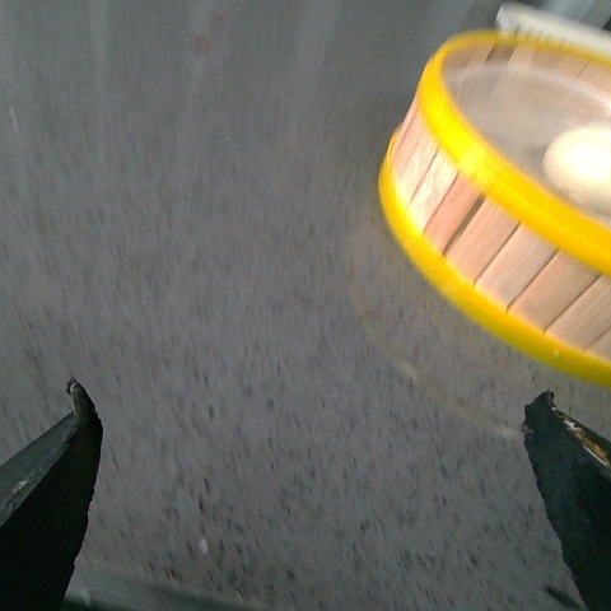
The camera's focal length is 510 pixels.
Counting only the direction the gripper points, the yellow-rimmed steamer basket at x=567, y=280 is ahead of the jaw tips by 0.10 m.
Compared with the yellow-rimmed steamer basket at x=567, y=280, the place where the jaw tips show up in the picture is lower.
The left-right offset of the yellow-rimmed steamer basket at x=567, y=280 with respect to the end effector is 0.11 m to the right.
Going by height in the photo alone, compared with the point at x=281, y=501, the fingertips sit higher.
